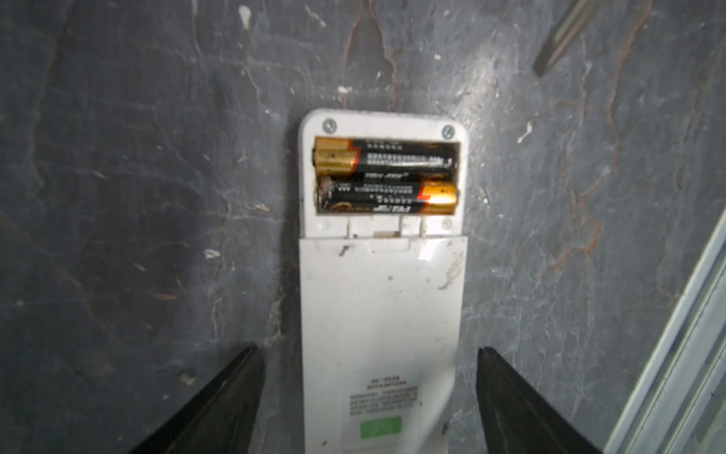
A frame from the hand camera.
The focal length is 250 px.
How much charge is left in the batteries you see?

I can't tell from a photo.

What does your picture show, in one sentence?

It shows the back of a white remote control with its battery compartment open and two batteries inside, lying between my gripper's fingers on a dark grey surface.

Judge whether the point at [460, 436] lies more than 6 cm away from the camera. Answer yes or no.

yes

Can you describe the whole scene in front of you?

A white remote control lies face down on a worn, dark grey surface with pale marks and brownish streaks, its cover slid down to show two batteries. The dark tips of my gripper are on either side of its lower part. A light-coloured ridged strip runs along the right side, and part of a thin object shows at the top right.

